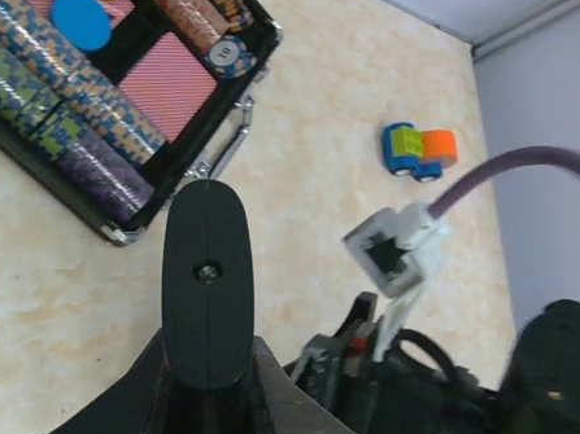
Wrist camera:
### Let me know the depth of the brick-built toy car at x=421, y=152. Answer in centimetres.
about 66.6 cm

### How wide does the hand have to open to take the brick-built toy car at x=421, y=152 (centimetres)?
about 6.1 cm

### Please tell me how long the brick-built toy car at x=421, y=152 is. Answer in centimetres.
about 8.9 cm

